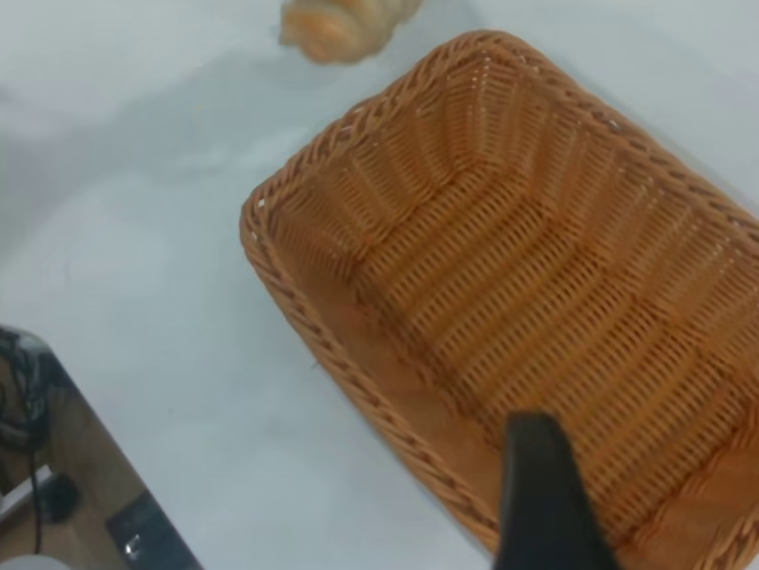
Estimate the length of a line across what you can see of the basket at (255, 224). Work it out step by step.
Physical span ~ 20.9 cm
Opposite edges: (407, 466), (709, 183)
Span in pixels = sqrt((709 - 407)**2 + (466 - 183)**2) = 414 px
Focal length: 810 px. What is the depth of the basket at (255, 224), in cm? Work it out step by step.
Depth = focal length * physical span / span in pixels = 810 * 20.9 / 414 = 40.9 cm
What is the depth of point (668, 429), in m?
0.436
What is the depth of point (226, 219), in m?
0.540
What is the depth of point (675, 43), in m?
0.545
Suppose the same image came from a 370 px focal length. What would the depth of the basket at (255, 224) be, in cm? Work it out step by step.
Depth = focal length * physical span / span in pixels = 370 * 20.9 / 414 = 18.7 cm
